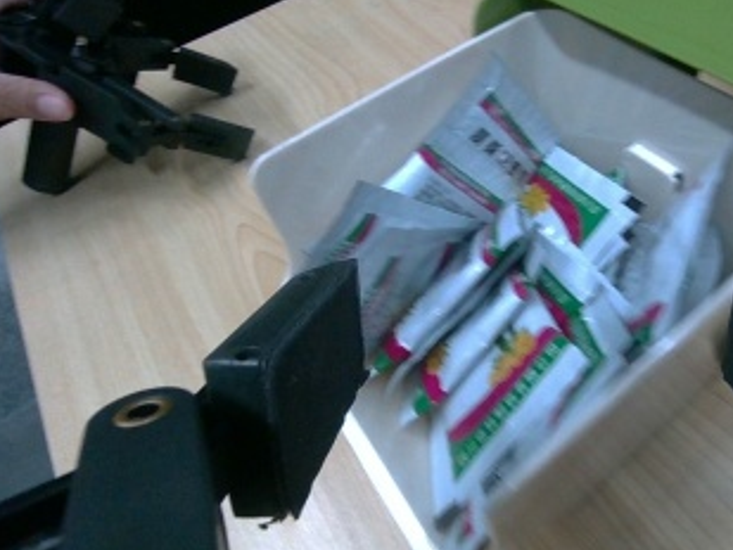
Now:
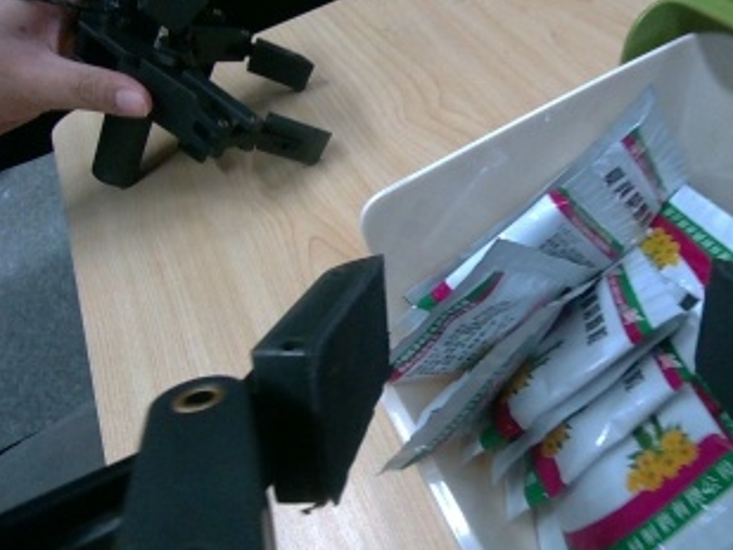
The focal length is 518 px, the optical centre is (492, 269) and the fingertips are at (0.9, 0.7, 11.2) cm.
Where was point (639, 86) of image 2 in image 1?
[490, 57]
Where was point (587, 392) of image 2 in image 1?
[458, 312]
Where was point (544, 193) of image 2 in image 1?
[414, 150]
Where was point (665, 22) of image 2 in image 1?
[508, 3]
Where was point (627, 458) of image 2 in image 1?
[491, 362]
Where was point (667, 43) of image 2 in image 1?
[509, 20]
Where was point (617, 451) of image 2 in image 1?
[485, 359]
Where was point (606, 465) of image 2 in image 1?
[476, 372]
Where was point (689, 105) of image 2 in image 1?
[541, 74]
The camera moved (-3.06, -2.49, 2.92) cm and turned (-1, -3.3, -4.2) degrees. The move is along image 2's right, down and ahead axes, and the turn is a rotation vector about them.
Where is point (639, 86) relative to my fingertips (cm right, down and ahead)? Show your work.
Match in image 1: (490, 57)
Lens distortion: small
Without the rotation = (490, 57) rotated by (1, 3.3, 4.2) degrees = (536, 47)
Disparity in x = 536 − 639 = -103 px
Pixels from centre = 536 − 492 = 44 px
Depth = (focal length × move right − pixels from centre × move ahead) / disparity = (518 × (-3.06) − 44 × 2.92) / (-103) = (-1585.08 − 128.48) / (-103) = -1713.56 / (-103) = 16.6 cm
Right of the camera = (x − centre x) × depth / focal length = (639 − 492) × 16.6 / 518 = 4.7 cm
Down from the camera = (y − centre y) × depth / focal length = (86 − 269) × 16.6 / 518 = -5.9 cm
Offset = (right, down, depth) − fingertips = (4.7, -5.9, 16.6) − (0.9, 0.7, 11.2) = (3.8, -6.6, 5.4) cm
Between the fingers? no
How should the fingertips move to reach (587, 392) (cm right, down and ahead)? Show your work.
Match in image 1: (458, 312)
Lens distortion: small
Without the rotation = (458, 312) rotated by (1, 3.3, 4.2) degrees = (485, 301)
Disparity in x = 485 − 587 = -102 px
Pixels from centre = 485 − 492 = -7 px
Depth = (focal length × move right − pixels from centre × move ahead) / disparity = (518 × (-3.06) − (-7) × 2.92) / (-102) = (-1585.08 − (-20.44)) / (-102) = -1564.64 / (-102) = 15.3 cm
Right of the camera = (x − centre x) × depth / focal length = (587 − 492) × 15.3 / 518 = 2.8 cm
Down from the camera = (y − centre y) × depth / focal length = (392 − 269) × 15.3 / 518 = 3.6 cm
Offset = (right, down, depth) − fingertips = (2.8, 3.6, 15.3) − (0.9, 0.7, 11.2) = (1.9, 2.9, 4.1) cm
Between the fingers? no
